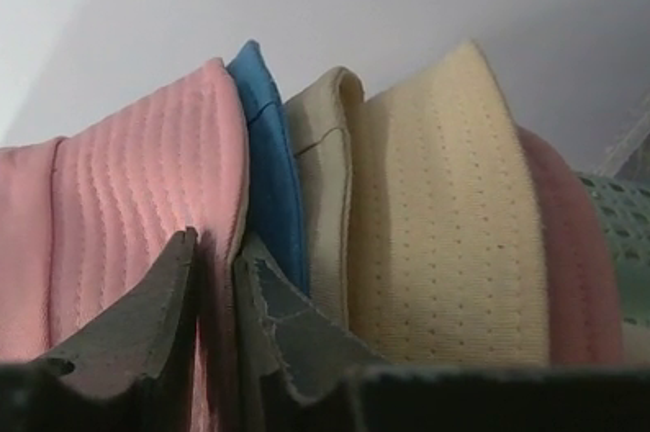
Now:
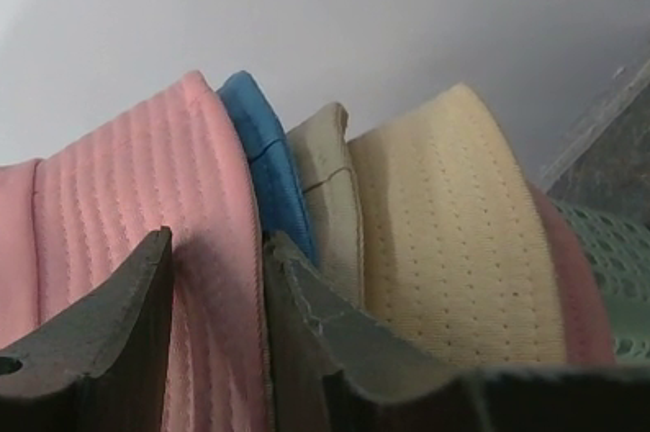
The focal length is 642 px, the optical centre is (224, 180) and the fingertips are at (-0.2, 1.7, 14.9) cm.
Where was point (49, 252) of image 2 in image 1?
[65, 227]
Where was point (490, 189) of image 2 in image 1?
[485, 154]
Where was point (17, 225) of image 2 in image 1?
[35, 201]
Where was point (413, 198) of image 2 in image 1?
[410, 168]
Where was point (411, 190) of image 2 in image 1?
[409, 159]
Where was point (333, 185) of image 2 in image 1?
[326, 146]
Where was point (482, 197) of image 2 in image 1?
[476, 163]
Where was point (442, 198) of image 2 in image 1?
[438, 167]
